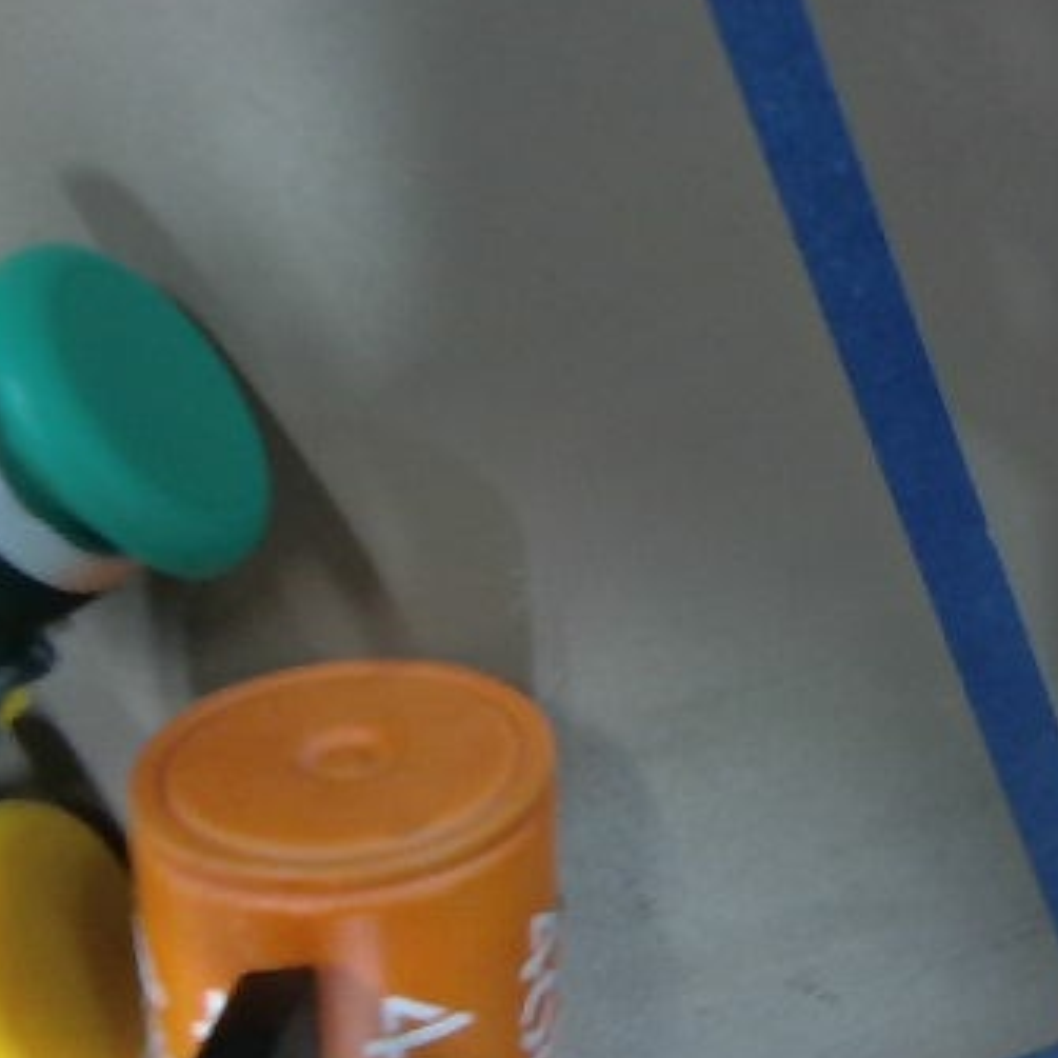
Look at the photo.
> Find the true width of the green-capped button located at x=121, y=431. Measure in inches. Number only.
1.5
